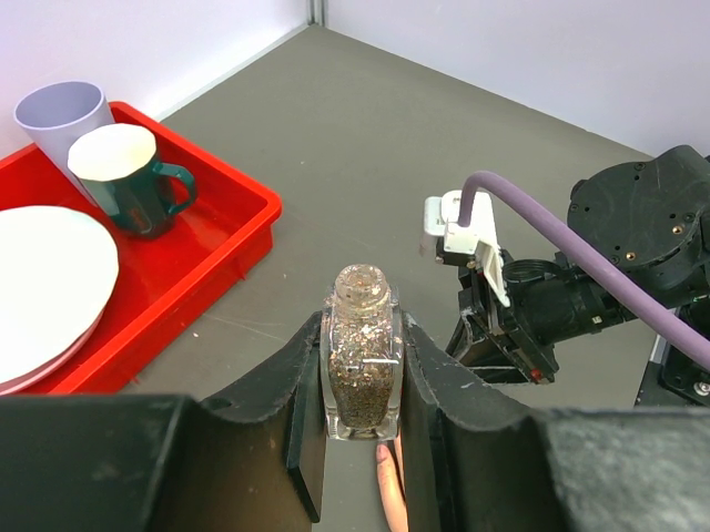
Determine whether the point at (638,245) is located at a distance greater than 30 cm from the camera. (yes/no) no
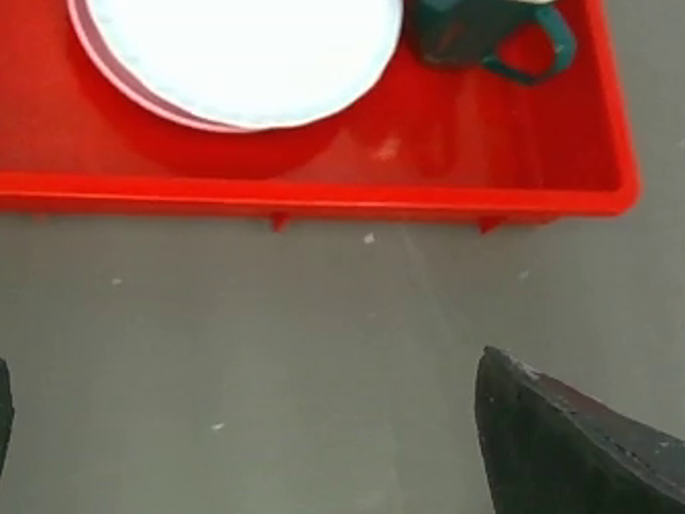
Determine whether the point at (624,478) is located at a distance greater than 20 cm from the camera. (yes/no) no
